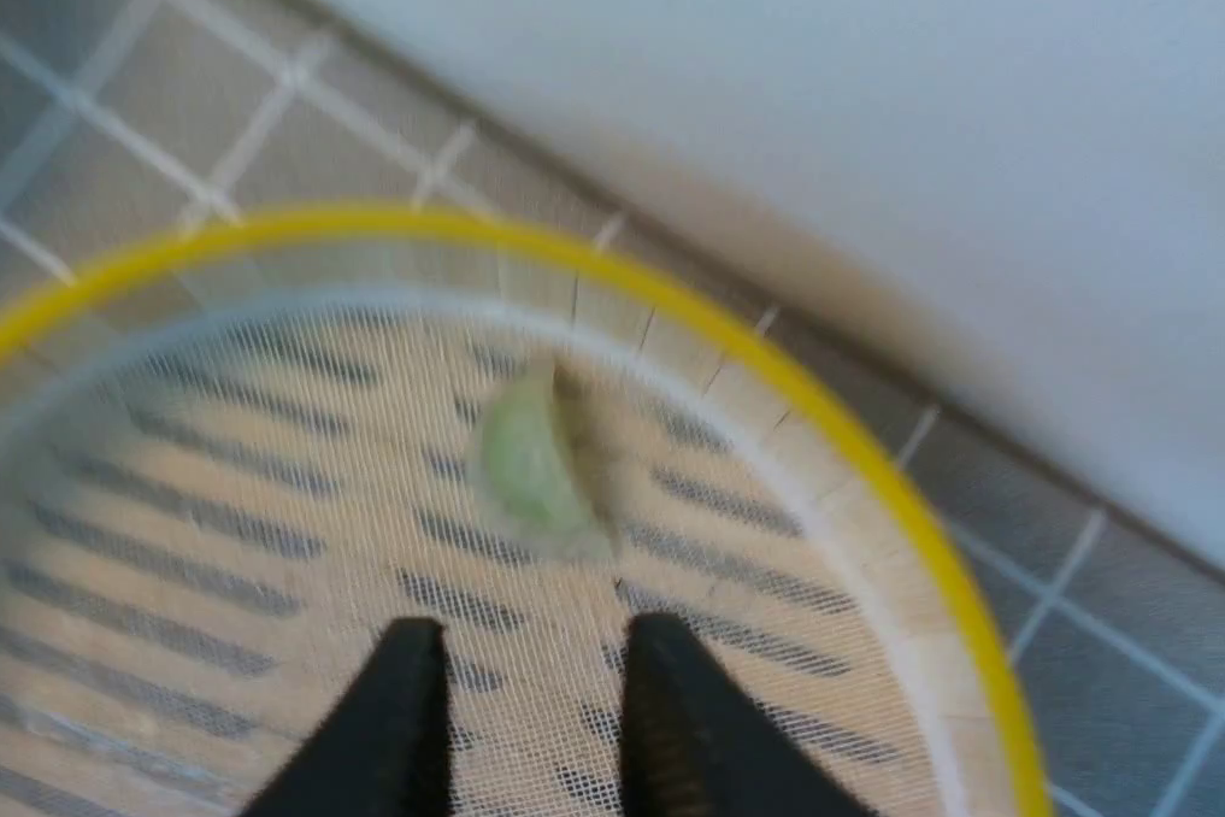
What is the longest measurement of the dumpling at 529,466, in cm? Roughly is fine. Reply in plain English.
Roughly 4 cm at its longest.
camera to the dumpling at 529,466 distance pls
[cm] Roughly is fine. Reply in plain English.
27 cm from the camera.
